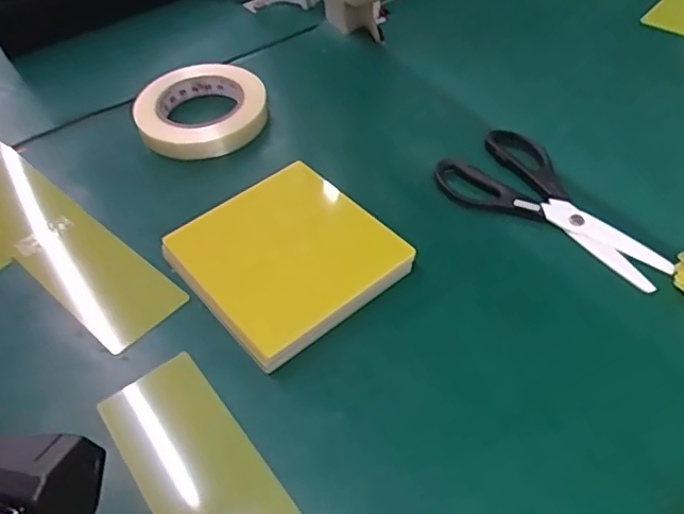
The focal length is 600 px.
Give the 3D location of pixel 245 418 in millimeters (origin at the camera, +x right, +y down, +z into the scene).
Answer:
(-61, 102, 379)

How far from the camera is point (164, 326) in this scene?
0.425m

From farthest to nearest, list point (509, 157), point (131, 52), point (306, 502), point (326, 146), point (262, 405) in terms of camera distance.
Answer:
1. point (131, 52)
2. point (326, 146)
3. point (509, 157)
4. point (262, 405)
5. point (306, 502)

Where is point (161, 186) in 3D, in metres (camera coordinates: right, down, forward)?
(-0.160, -0.063, 0.534)

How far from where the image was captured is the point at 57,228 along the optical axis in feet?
1.691

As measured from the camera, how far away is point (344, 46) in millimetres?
634

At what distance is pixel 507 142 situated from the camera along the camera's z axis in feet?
1.689

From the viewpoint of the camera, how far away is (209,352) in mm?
403

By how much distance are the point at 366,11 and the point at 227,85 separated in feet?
0.540

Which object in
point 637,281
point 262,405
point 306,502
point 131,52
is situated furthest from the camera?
point 131,52

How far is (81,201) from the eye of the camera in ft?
1.745

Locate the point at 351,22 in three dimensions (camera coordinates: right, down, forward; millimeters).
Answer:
(9, -244, 622)

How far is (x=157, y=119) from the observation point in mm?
538

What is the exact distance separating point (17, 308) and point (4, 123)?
480mm

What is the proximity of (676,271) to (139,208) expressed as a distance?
42.7 cm

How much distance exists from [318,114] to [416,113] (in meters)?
0.102

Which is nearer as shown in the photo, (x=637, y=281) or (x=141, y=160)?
(x=637, y=281)

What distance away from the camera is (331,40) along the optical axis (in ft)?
2.076

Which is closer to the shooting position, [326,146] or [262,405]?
[262,405]

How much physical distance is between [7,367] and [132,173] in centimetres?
20.7

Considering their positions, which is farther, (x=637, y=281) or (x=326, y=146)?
(x=326, y=146)

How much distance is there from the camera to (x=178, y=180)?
1.754 ft

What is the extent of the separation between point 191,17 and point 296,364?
0.482 meters
